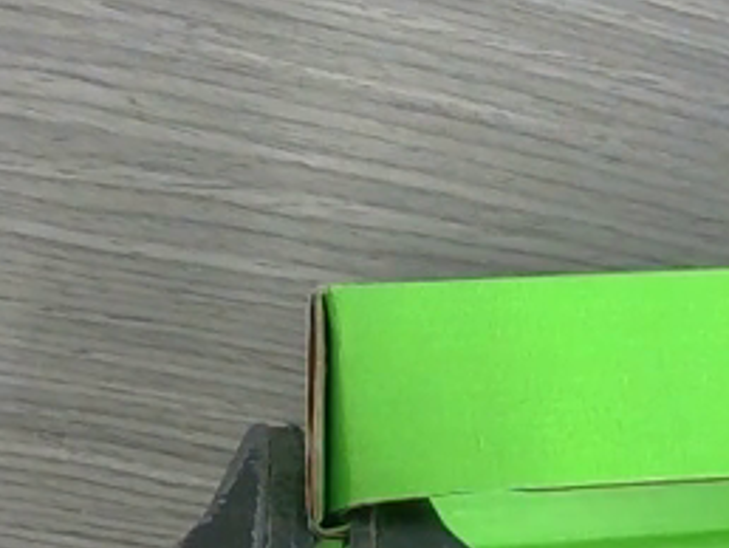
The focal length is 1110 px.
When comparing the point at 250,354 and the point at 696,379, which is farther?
the point at 250,354

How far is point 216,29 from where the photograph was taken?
19.6 cm

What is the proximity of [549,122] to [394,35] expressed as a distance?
0.107 ft

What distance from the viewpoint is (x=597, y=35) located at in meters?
0.21

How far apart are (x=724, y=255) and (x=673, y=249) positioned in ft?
0.03

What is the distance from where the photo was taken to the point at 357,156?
19.8 centimetres

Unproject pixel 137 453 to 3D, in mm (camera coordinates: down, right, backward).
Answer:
(29, -37, -180)

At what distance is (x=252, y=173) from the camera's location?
0.633 feet

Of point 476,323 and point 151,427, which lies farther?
point 151,427

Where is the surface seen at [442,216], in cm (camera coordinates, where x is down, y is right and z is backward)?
(-1.0, 1.4, -19.9)

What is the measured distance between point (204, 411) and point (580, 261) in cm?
7.3

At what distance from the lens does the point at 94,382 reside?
0.18 metres

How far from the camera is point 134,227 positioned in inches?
7.36

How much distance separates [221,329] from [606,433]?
9.0 cm

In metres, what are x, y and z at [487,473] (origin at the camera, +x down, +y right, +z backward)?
(0.020, 0.012, -0.109)

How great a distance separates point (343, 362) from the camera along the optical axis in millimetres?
113

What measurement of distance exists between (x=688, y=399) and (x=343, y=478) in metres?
0.04

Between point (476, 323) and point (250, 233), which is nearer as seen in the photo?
point (476, 323)

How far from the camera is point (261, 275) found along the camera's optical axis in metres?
0.19

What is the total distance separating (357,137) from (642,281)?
0.09 meters

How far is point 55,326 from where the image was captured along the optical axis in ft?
0.59
